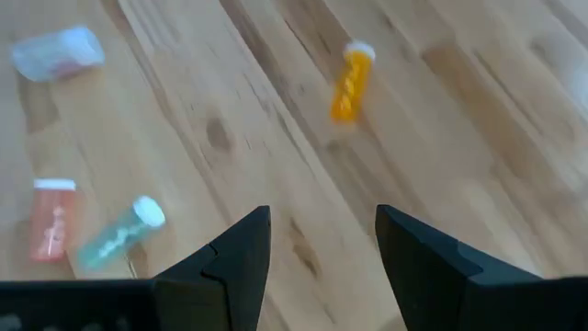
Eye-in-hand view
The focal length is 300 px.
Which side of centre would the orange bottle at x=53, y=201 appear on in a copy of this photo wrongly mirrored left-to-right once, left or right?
right
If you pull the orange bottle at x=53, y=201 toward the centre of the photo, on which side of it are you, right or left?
right
